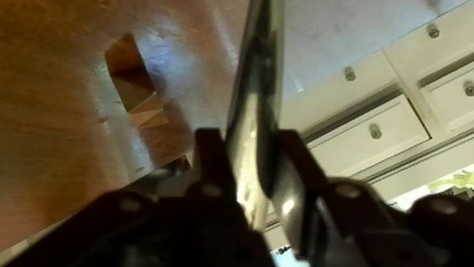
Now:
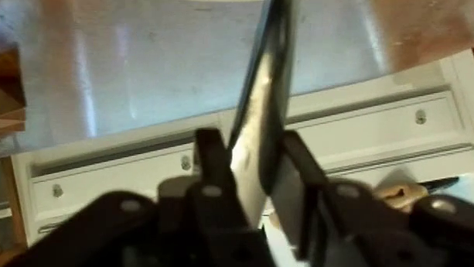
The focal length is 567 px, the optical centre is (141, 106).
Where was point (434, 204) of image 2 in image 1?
on the gripper
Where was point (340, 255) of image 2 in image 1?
on the gripper
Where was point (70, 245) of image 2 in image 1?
on the gripper
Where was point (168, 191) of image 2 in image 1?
on the gripper
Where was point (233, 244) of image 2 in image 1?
on the gripper
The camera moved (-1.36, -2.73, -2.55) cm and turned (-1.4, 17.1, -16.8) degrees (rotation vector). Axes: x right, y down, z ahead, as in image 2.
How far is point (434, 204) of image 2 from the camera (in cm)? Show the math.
In image 1: it moves with the camera, so can't triangulate
Depth ≈ 12.0 cm
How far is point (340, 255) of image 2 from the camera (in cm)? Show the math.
In image 1: it moves with the camera, so can't triangulate
Depth ≈ 10.7 cm
